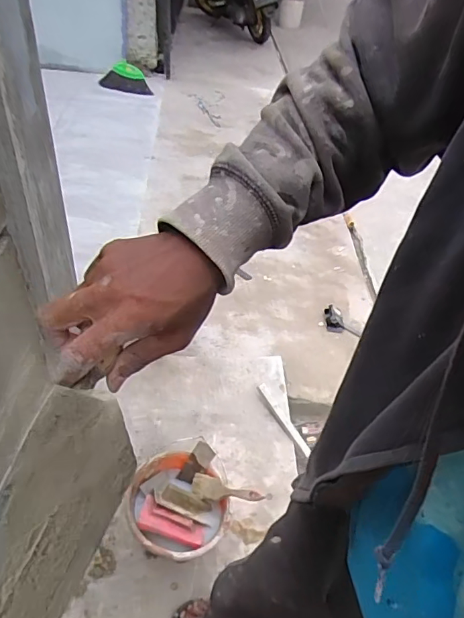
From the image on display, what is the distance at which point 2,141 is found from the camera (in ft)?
2.738

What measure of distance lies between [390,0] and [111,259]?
0.256m

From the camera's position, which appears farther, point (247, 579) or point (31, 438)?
point (247, 579)

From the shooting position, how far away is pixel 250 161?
0.345 metres

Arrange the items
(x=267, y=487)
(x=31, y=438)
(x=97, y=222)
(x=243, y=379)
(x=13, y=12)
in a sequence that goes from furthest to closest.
(x=97, y=222) → (x=243, y=379) → (x=267, y=487) → (x=13, y=12) → (x=31, y=438)

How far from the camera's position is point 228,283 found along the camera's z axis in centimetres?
34.8

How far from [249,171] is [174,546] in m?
0.911

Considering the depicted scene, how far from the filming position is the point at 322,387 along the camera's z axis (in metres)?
1.518

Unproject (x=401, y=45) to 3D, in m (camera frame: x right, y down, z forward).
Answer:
(0.110, -0.172, 0.314)

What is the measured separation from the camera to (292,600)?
0.622m

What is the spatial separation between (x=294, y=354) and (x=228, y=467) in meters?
0.470

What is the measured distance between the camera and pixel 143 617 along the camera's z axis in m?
1.011

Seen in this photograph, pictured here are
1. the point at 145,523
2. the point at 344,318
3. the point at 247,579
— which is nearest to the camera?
the point at 247,579

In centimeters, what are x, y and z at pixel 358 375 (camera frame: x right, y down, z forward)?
(9.0, 4.7, 34.1)

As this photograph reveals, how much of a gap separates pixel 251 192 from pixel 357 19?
0.146 meters

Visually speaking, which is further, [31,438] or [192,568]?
[192,568]

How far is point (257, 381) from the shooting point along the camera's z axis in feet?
4.800

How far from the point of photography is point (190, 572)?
1.100m

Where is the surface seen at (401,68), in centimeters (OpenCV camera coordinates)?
(11.3, -16.0, 31.9)

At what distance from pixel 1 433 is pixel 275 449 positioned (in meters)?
0.713

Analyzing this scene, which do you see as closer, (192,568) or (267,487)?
(192,568)

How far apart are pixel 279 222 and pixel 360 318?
58.21 inches

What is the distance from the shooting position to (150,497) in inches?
42.55
